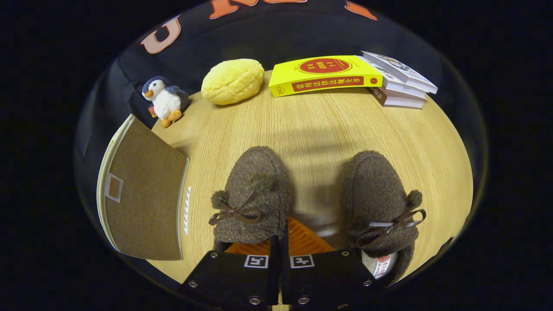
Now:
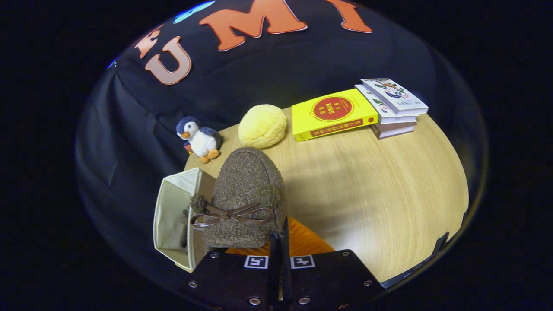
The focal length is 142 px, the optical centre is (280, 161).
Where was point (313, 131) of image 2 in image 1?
[296, 84]
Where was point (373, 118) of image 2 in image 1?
[377, 79]
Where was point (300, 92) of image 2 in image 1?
[289, 55]
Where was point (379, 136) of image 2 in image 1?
[384, 103]
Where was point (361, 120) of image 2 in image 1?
[361, 78]
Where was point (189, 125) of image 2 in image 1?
[155, 83]
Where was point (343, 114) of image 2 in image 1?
[337, 70]
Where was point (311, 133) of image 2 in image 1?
[293, 86]
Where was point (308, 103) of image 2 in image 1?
[295, 62]
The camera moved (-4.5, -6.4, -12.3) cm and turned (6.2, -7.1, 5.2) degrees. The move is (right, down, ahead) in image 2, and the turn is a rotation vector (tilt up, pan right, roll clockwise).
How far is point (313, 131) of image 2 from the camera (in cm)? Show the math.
Match in image 1: (296, 84)
Lens distortion: too large to triangulate
Depth by eye ~ 39.7 cm
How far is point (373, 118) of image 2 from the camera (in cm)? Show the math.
Match in image 1: (377, 79)
Lens distortion: too large to triangulate
Depth by eye ~ 32.3 cm
